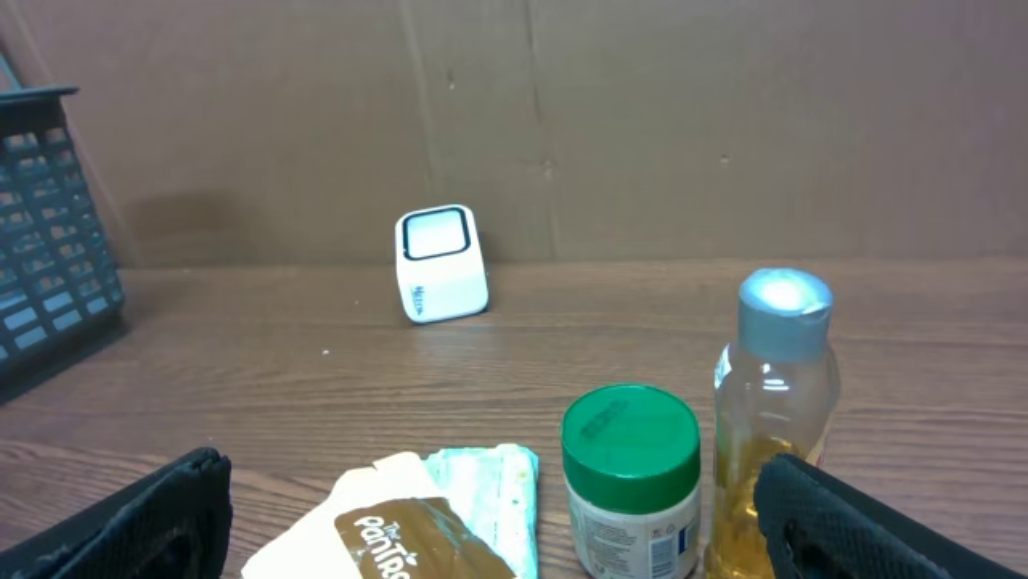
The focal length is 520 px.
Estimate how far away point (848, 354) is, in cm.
40.3
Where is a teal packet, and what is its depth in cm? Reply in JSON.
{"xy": [487, 476], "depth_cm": 30.4}
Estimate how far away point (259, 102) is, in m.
0.685
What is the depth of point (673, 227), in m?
0.588
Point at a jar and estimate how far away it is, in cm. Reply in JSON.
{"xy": [630, 428], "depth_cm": 24.6}
